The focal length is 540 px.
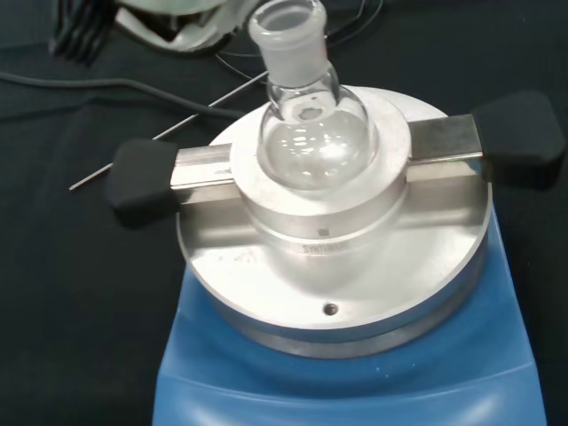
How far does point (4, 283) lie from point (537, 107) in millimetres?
334

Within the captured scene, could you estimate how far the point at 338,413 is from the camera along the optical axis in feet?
0.722

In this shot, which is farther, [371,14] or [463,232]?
[371,14]

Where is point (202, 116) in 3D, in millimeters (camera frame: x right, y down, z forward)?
(-68, -79, 438)

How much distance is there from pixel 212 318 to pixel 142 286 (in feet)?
0.343

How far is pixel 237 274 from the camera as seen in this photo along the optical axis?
238 mm

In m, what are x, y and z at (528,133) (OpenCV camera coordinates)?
(0.100, -0.033, 0.227)

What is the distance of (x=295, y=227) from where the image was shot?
0.223 meters

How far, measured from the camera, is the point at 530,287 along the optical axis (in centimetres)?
30.7

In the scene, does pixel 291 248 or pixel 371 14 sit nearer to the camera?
pixel 291 248

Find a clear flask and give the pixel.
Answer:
(306, 124)

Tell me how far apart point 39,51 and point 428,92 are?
372mm

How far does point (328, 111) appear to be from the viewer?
8.26 inches

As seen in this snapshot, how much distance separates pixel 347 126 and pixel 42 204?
0.280m

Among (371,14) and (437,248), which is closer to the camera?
(437,248)

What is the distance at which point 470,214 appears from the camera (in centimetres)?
23.4

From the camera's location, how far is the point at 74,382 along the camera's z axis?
0.312m

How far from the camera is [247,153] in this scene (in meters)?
0.236
